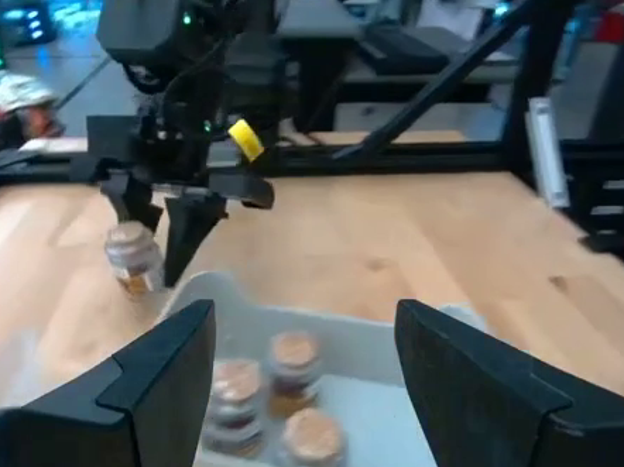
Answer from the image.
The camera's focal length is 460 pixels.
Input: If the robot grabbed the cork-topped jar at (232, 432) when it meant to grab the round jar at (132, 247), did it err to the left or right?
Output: right
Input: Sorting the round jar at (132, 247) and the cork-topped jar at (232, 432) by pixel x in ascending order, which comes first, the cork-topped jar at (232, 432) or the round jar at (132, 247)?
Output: the round jar
